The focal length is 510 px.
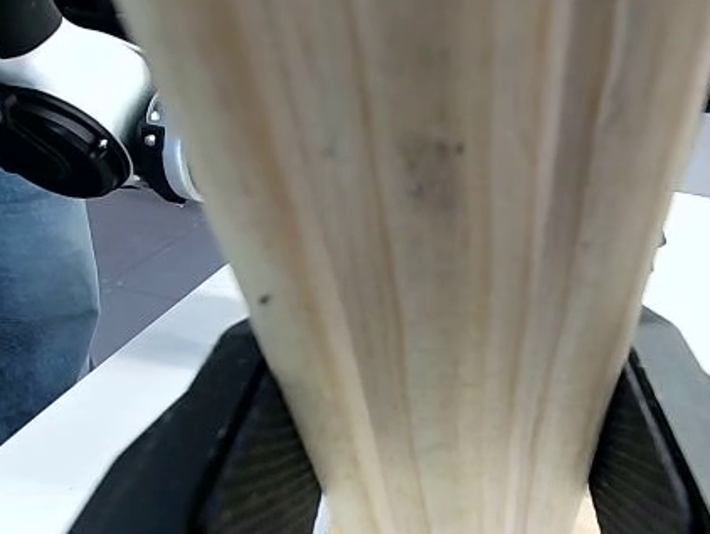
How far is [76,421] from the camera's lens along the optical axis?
0.288 metres

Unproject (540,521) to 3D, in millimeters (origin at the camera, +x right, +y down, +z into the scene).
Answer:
(29, 40, 77)

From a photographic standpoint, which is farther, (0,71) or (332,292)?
(0,71)

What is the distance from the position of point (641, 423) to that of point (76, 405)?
0.988 ft

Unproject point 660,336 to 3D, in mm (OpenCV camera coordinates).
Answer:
(42, 10, 65)

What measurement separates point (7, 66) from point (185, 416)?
0.998 feet

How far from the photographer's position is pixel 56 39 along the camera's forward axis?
0.303 m

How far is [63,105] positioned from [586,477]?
32.1 centimetres

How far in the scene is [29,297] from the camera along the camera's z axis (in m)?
0.638

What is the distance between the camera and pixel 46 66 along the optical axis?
30.3 centimetres

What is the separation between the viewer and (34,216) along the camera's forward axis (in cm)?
59.6

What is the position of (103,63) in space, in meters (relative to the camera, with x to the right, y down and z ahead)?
(-0.136, -0.112, 0.310)

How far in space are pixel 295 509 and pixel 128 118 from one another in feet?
0.968

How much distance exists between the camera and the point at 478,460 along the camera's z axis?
6.8cm

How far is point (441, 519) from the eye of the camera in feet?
0.254

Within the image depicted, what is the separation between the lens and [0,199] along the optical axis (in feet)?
1.872

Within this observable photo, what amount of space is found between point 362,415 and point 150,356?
10.66 inches

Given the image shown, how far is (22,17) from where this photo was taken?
0.940 ft

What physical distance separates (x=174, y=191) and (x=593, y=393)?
0.996 ft

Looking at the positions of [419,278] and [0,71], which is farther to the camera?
[0,71]

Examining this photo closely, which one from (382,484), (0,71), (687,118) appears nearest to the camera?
(687,118)

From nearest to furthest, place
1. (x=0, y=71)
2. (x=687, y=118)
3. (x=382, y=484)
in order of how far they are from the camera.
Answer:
1. (x=687, y=118)
2. (x=382, y=484)
3. (x=0, y=71)
